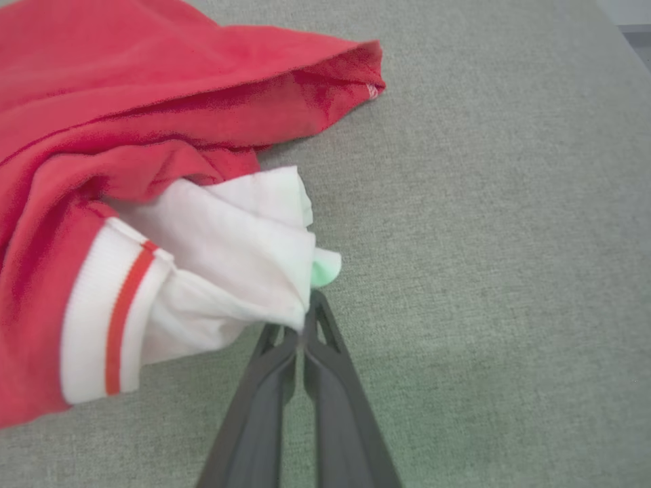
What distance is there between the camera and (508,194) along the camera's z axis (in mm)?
188

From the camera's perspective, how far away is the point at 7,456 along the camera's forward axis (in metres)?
0.125

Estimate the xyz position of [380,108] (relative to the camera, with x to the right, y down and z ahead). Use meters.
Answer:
(0.031, -0.079, 0.198)

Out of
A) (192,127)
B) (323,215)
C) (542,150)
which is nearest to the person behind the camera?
(192,127)

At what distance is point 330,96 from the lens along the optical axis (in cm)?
18.3

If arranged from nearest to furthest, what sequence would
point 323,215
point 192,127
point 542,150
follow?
1. point 192,127
2. point 323,215
3. point 542,150

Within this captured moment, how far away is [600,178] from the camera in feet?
0.665

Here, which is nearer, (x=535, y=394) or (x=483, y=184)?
(x=535, y=394)

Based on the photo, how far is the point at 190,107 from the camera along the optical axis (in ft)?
0.445

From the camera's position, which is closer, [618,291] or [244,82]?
[244,82]

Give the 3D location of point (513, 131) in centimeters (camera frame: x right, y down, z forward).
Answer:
(10.9, -6.6, 20.5)

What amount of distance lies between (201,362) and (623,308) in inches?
8.08

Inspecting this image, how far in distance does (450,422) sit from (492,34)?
0.248 m

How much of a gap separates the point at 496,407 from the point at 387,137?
14.2 cm

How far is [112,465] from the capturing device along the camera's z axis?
13.0cm

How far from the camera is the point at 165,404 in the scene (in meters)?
0.137

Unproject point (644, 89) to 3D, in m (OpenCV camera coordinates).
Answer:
(0.221, -0.108, 0.242)

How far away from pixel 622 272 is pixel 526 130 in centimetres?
9.2

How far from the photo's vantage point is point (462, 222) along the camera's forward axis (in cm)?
17.8

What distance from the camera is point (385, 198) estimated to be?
0.581 feet

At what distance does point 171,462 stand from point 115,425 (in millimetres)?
29

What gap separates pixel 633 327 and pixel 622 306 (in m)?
0.011

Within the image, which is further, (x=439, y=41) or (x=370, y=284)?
(x=439, y=41)
